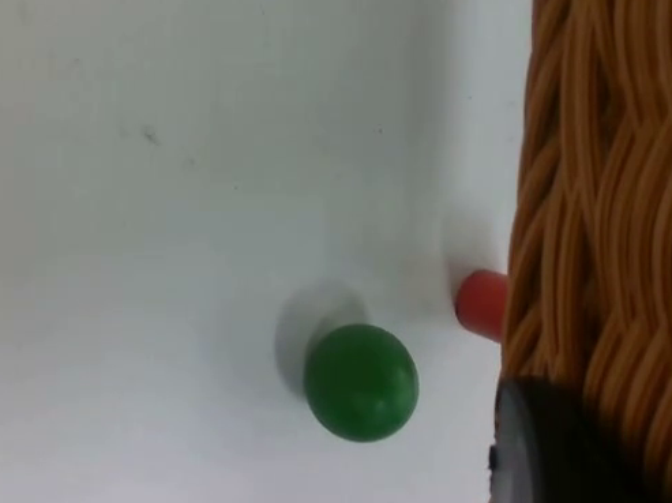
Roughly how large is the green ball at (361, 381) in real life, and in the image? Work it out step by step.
True size ≈ 4.3 cm
Opposite edges: (361, 325), (361, 440)
Size in pixels = 440 - 325 = 115 px
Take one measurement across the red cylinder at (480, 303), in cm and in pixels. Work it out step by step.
True size ≈ 2.7 cm
Opposite edges: (476, 333), (485, 271)
Size in pixels = sqrt((485 - 476)^2 + (333 - 271)^2) = 63 px
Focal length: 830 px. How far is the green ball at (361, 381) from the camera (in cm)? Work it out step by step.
Distance = focal length * true size / size in pixels = 830 * 4.3 / 115 = 31.0 cm
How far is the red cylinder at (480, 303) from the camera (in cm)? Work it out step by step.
Distance = focal length * true size / size in pixels = 830 * 2.7 / 63 = 35.6 cm
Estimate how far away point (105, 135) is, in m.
0.287
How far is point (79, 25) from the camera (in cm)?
28.0
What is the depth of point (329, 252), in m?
0.332
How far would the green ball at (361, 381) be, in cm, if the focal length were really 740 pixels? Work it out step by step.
Distance = focal length * true size / size in pixels = 740 * 4.3 / 115 = 27.7 cm
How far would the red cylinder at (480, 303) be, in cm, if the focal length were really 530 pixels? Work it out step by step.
Distance = focal length * true size / size in pixels = 530 * 2.7 / 63 = 22.7 cm
